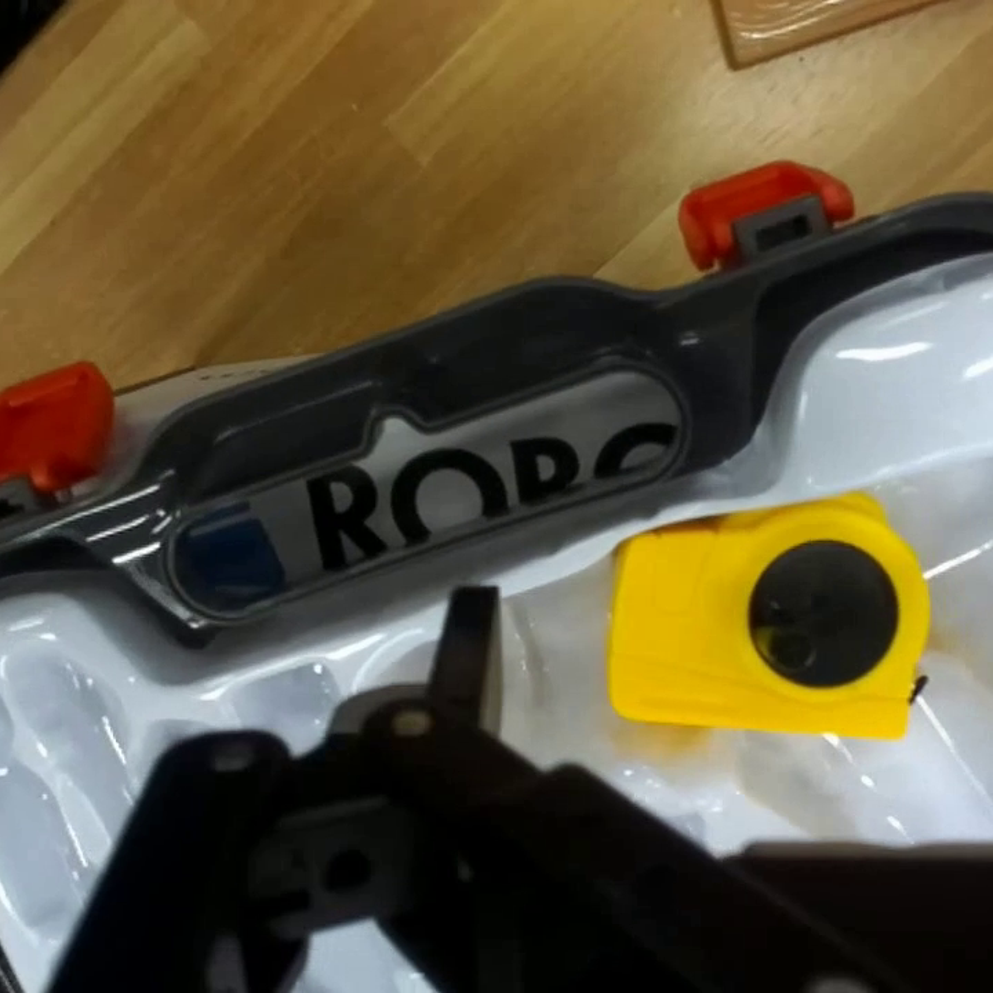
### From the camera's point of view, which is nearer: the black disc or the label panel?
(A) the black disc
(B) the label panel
A

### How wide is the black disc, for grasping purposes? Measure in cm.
3.1 cm

